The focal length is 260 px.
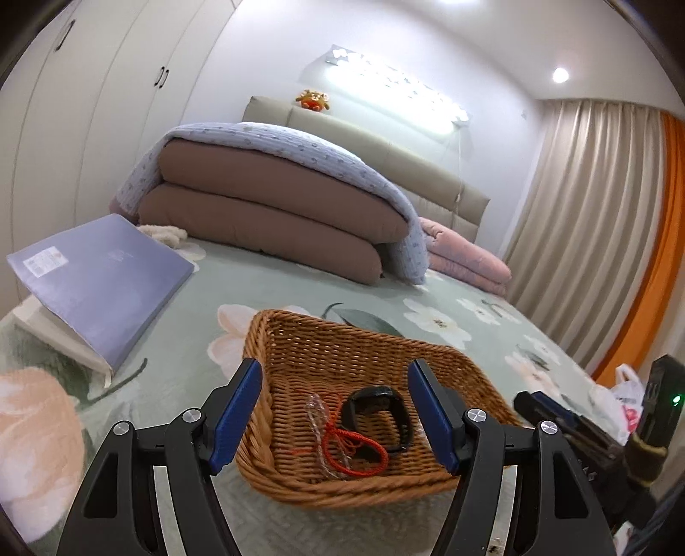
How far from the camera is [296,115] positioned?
1.34m

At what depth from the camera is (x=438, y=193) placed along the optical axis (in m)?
1.69

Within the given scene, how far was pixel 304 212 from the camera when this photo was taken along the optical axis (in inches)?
22.43

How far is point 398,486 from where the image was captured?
12.7 cm

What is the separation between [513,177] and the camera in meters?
1.83

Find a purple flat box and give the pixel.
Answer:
(103,282)

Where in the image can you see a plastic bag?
[625, 398]

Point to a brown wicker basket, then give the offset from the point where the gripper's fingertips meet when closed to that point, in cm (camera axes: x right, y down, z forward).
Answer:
[300,334], offset (-3.8, 0.8, 13.8)

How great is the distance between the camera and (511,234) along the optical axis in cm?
201.2

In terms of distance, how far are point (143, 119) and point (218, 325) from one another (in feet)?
4.86

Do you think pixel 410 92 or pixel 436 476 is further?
pixel 410 92

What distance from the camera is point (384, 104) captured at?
4.990 feet

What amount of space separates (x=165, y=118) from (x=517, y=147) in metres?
2.78

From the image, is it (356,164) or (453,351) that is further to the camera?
(356,164)

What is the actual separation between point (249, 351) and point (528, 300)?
7.049ft

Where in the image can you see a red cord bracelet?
(355, 456)

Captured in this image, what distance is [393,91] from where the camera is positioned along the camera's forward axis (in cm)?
146.9

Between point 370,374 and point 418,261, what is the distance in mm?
509

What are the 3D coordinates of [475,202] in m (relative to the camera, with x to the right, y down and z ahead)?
(1.064, -0.697, 1.752)

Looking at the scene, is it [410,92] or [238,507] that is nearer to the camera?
[238,507]

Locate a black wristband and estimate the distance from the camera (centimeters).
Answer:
(379, 409), 21.6 centimeters

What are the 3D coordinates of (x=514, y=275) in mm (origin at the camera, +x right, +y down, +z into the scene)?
(1506, -151, 1882)
